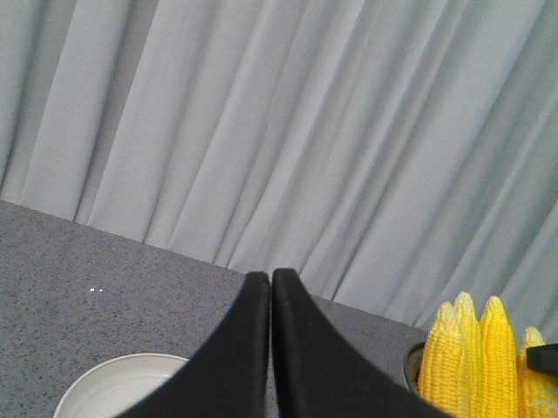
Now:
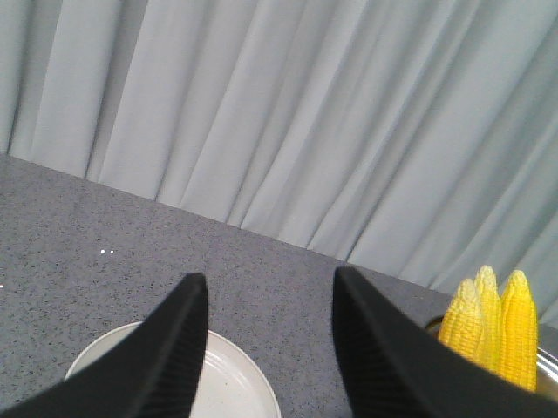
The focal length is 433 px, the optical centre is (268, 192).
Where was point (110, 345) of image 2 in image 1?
[101, 377]
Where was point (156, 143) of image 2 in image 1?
[146, 185]
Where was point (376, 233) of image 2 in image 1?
[360, 271]
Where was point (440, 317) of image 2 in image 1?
[422, 343]
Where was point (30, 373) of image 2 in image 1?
[21, 405]
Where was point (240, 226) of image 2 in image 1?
[227, 267]
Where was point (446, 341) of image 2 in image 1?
[430, 362]
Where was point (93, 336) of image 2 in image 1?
[83, 370]
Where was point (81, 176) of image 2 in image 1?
[71, 219]
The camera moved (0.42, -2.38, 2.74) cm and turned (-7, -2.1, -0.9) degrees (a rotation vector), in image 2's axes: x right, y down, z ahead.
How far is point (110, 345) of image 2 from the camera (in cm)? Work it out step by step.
Match in image 1: (101, 377)
Lens distortion: small
Without the rotation = (101, 377) rotated by (7, 2.1, 0.9) degrees = (123, 313)
Parallax in y = 313 − 345 = -32 px
Pixels from centre = 313 − 192 = 121 px
Depth = (focal length × move down − pixels from centre × move ahead) / parallax = (433 × (-2.38) − 121 × 2.74) / (-32) = (-1030.54 − 331.54) / (-32) = -1362.08 / (-32) = 42.6 cm
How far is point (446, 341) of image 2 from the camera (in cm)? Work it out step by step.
Match in image 1: (430, 362)
Lens distortion: small
Without the rotation = (430, 362) rotated by (7, 2.1, 0.9) degrees = (439, 308)
Parallax in y = 308 − 341 = -33 px
Pixels from centre = 308 − 192 = 116 px
Depth = (focal length × move down − pixels from centre × move ahead) / parallax = (433 × (-2.38) − 116 × 2.74) / (-33) = (-1030.54 − 317.84) / (-33) = -1348.38 / (-33) = 40.9 cm
